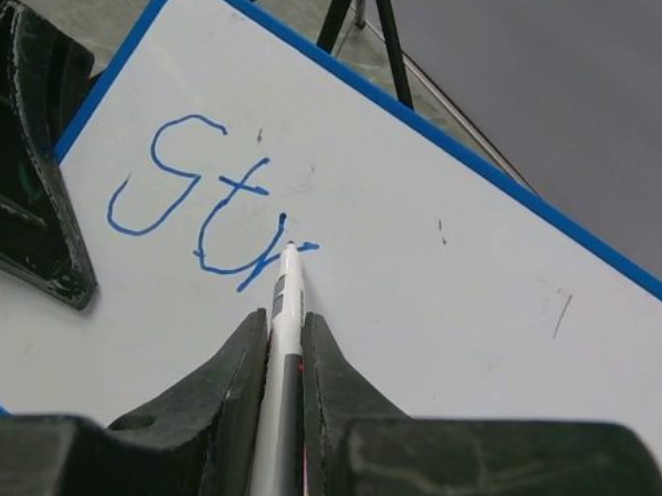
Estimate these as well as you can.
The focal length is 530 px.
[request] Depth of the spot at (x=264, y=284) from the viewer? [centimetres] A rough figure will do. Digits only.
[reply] 22
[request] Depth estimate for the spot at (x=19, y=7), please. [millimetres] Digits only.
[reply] 201
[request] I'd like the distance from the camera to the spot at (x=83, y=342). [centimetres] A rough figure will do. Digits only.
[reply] 22
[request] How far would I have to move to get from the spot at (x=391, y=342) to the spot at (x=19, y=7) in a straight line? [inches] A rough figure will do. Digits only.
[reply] 8
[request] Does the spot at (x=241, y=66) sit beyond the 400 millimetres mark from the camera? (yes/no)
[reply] no
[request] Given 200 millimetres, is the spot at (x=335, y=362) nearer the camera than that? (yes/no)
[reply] yes
